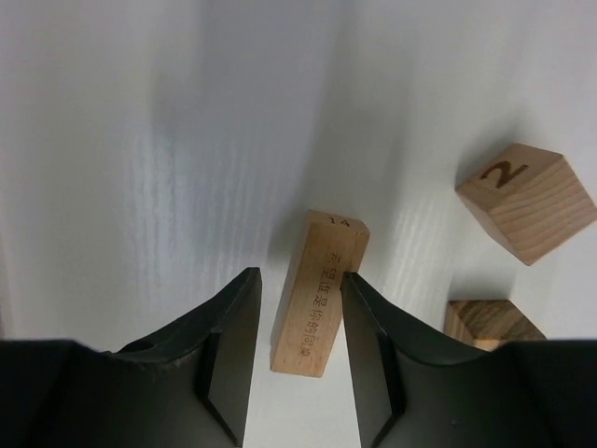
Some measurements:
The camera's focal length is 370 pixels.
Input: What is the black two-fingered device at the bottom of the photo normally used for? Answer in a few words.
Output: Gripping and picking up objects.
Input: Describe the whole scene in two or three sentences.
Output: A black two-fingered gripper reaches in from the bottom of the view over a pale, plain surface. A long wooden block with small dark markings lies by the fingertips. Two more wooden blocks sit to the right, one of them with a dark curved mark on it.
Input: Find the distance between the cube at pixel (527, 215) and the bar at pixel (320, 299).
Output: Just about 82 millimetres.
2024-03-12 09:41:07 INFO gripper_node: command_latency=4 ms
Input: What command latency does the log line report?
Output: The log line reports a command latency of 4 ms.
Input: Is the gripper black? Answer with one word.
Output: Yes
